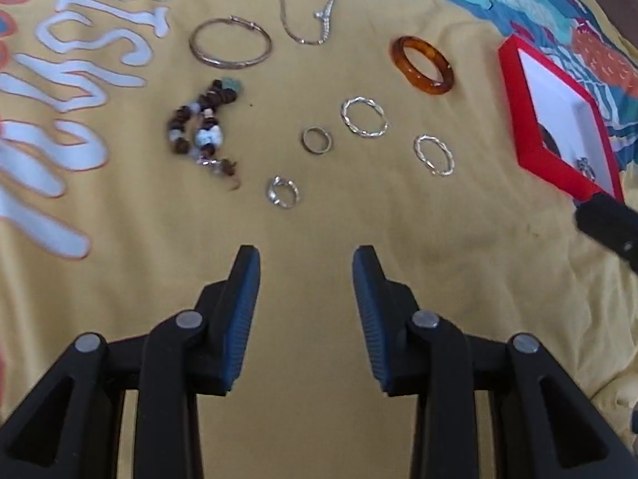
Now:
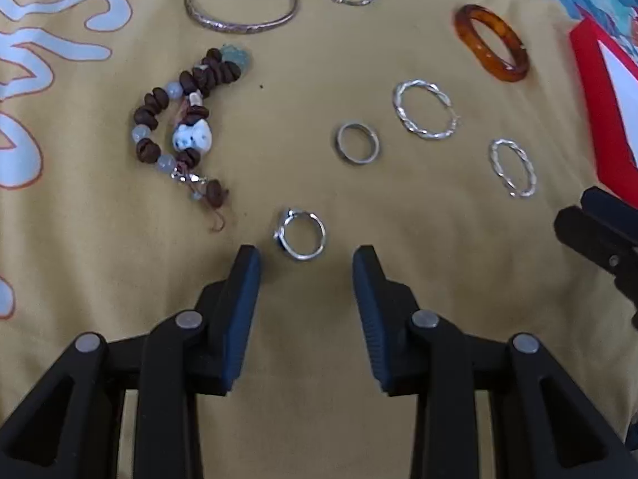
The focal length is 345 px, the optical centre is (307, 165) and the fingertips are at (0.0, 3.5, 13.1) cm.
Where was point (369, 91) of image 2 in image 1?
[324, 106]
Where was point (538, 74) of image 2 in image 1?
[461, 86]
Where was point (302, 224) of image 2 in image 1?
[284, 188]
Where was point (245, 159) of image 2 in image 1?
[245, 149]
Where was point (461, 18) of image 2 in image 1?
[396, 48]
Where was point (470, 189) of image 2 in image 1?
[400, 169]
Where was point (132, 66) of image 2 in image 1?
[162, 92]
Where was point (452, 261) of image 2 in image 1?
[388, 217]
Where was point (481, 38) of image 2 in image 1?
[411, 63]
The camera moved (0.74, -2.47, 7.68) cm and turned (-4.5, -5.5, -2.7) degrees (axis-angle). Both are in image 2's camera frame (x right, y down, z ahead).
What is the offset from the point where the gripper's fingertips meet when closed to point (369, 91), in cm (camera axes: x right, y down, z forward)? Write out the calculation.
In image 1: (324, 106)
Lens distortion: too large to triangulate
Depth ≈ 17.5 cm
Right of the camera ≈ 3.2 cm
Down from the camera ≈ -3.9 cm
Offset = (right, down, depth) − fingertips = (3.2, -3.9, 17.5) − (0.0, 3.5, 13.1) = (3.2, -7.4, 4.4) cm
Would the fingertips close on that exact spot? no
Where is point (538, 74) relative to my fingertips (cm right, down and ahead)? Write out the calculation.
In image 1: (461, 86)
Lens distortion: too large to triangulate
Depth ≈ 23.4 cm
Right of the camera ≈ 19.3 cm
Down from the camera ≈ -7.6 cm
Offset = (right, down, depth) − fingertips = (19.3, -7.6, 23.4) − (0.0, 3.5, 13.1) = (19.3, -11.1, 10.3) cm
Would the fingertips close on that exact spot? no
